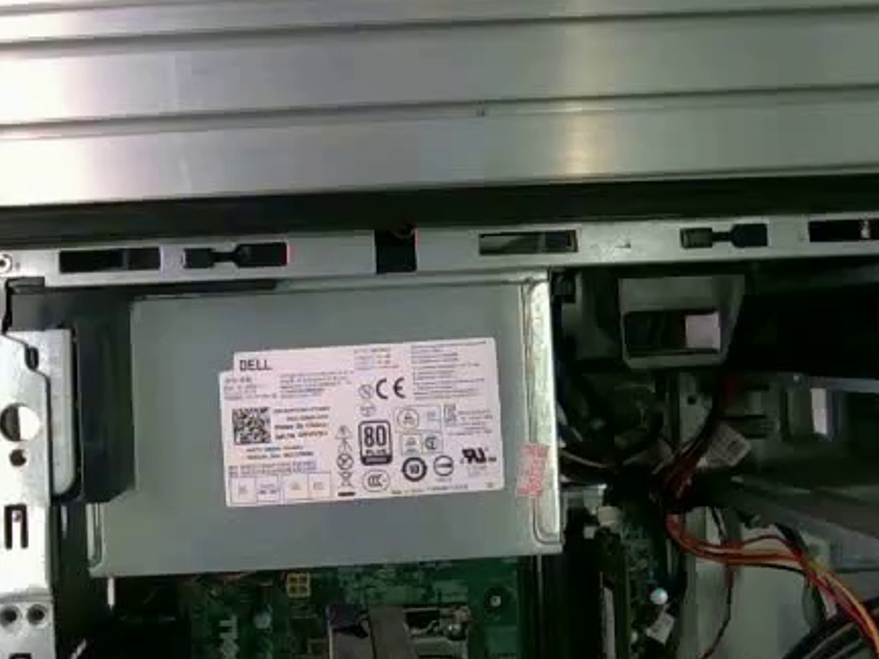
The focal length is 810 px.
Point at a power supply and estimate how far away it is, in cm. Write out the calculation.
Pixel: (322, 436)
Opposite edges: (133, 434), (551, 415)
Span in the image = sqrt((551 - 133)^2 + (434 - 415)^2) = 418 px
Physical span ≈ 11.6 cm
Depth = focal length * physical span / span in the image = 810 * 11.6 / 418 = 22.5 cm
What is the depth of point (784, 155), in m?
0.389
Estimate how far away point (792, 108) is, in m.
0.390
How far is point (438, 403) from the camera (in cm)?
22.3
